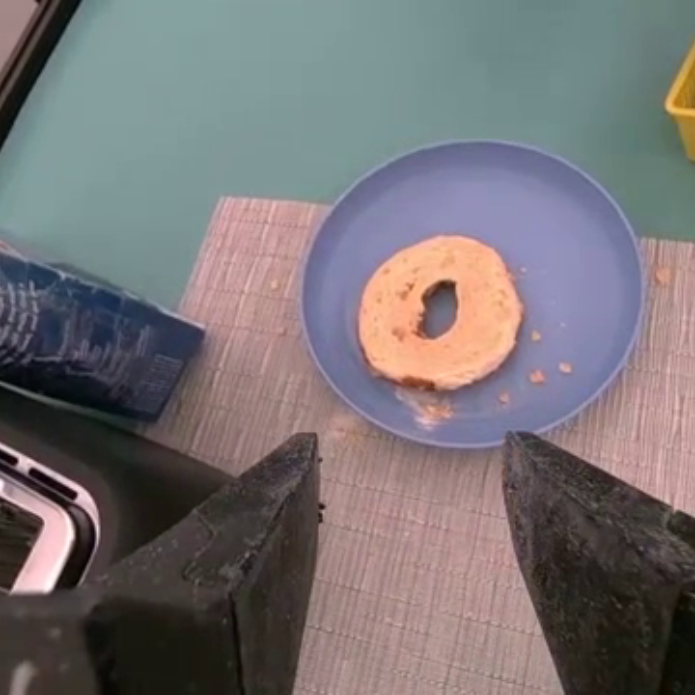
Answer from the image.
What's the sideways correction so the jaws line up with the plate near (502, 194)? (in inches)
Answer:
3 in right
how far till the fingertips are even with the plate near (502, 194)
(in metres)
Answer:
Approximately 0.31 m
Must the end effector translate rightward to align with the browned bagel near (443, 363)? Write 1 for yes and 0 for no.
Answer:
1
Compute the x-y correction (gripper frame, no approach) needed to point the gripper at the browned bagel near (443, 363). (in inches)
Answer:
1 in right, then 3 in down
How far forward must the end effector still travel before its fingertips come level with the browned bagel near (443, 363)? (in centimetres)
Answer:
Approximately 23 cm
